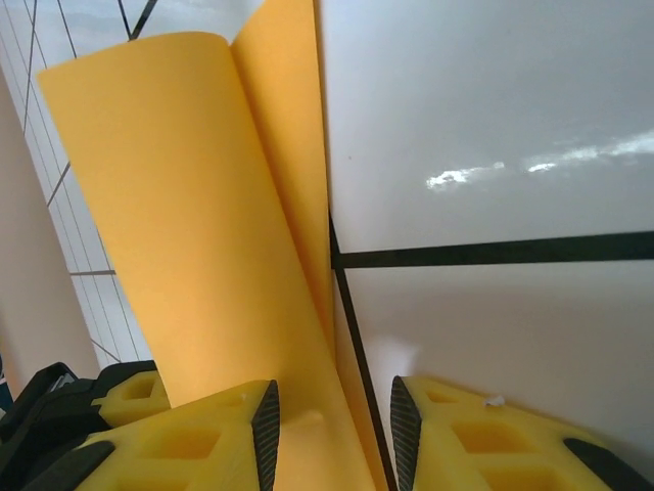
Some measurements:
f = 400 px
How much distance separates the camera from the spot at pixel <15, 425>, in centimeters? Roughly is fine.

Roughly 14 centimeters

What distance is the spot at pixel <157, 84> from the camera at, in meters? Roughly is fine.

Roughly 0.09 meters

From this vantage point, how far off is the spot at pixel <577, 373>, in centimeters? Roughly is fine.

Roughly 6 centimeters

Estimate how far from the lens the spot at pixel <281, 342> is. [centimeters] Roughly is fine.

Roughly 10 centimeters

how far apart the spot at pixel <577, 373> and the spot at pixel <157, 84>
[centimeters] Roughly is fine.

Roughly 10 centimeters

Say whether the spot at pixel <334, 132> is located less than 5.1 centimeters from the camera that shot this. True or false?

False

